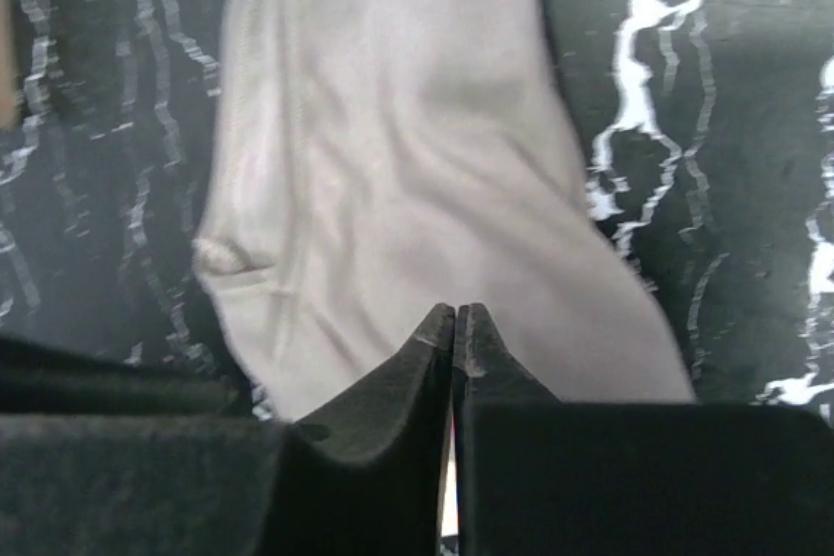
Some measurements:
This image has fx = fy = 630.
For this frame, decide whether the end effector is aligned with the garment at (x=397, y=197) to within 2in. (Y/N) Y
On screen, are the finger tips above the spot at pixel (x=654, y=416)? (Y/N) Y.
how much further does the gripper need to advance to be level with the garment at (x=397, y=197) About 6.2cm, forward only.
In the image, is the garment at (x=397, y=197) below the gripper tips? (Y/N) N.
